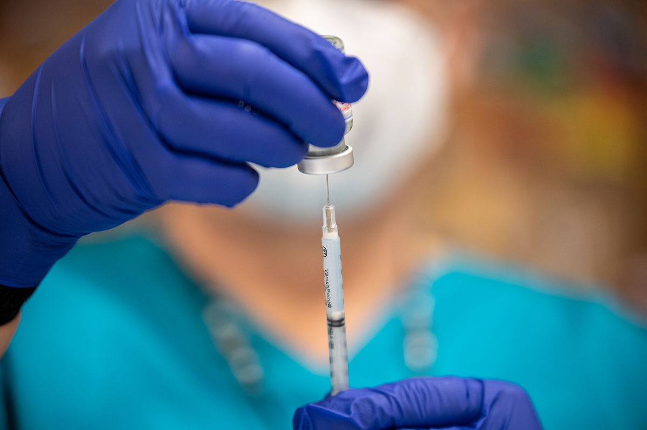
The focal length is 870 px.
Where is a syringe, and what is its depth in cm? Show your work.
Pixel: (335, 297)
Edges: (325, 177), (341, 390)
Size in the image = sqrt((341 - 325)**2 + (390 - 177)**2) = 214 px
Physical size ~ 7.8 cm
Depth = focal length * physical size / size in the image = 870 * 7.8 / 214 = 31.7 cm
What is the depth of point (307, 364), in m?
0.420
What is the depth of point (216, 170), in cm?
28.0
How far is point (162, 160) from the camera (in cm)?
27.3
